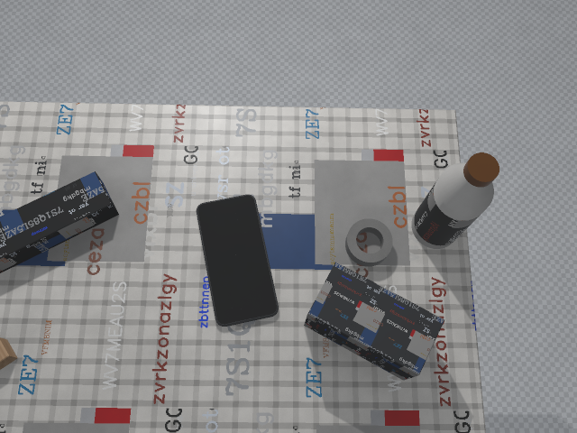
Q: How far back from the lens is the box at (373,323)? No need to be exact.
A: 61 centimetres
Q: Is the bottle at (455,201) at less than 82 centimetres from the camera? Answer yes or no.
A: yes
Q: How far off is pixel (332,210) from whoever took this picture? No need to be exact.
A: 73 centimetres
Q: Along the viewing direction, how far away is the phone at (236,261)? No need to be exact.
A: 70 centimetres
